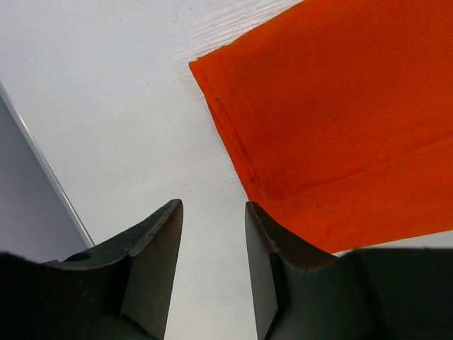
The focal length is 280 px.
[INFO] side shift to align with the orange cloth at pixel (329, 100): 8.4 cm right
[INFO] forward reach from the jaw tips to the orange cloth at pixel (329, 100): 9.1 cm
